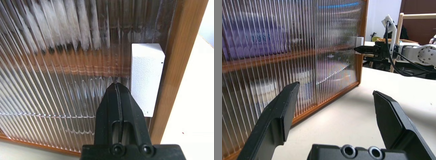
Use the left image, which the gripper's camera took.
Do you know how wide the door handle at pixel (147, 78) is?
1.9 centimeters
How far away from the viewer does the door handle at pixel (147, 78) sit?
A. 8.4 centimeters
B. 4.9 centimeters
A. 8.4 centimeters
